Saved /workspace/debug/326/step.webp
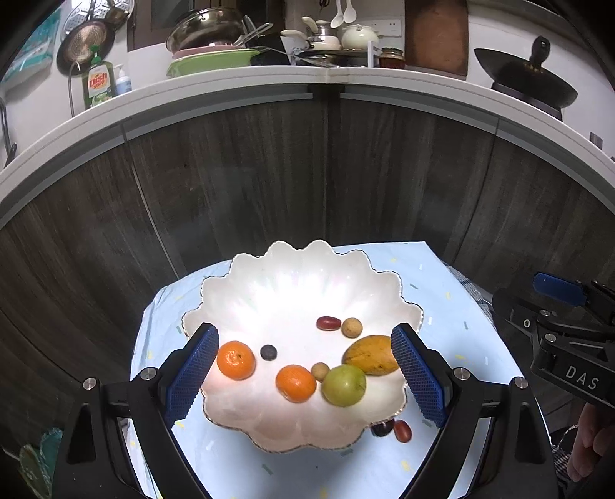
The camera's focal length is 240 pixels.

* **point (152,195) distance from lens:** 319 millimetres
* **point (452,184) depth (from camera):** 360 millimetres
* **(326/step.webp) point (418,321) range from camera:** 245 millimetres
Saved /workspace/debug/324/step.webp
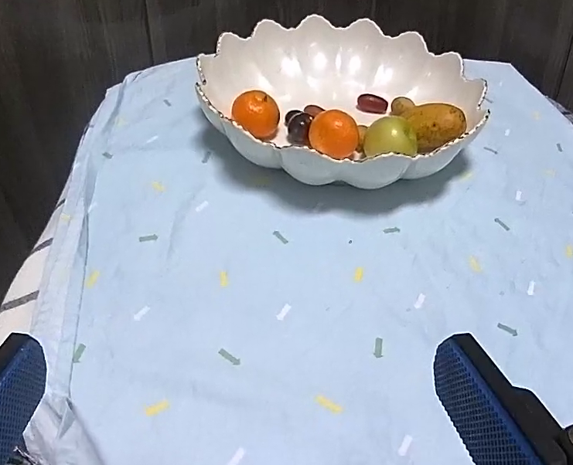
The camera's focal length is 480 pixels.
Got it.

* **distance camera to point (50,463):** 214 millimetres
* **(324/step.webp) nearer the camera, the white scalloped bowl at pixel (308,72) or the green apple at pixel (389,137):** The green apple
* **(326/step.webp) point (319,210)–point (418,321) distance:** 472 millimetres
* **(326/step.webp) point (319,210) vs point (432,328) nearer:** Point (432,328)
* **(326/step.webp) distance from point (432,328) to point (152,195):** 485 millimetres
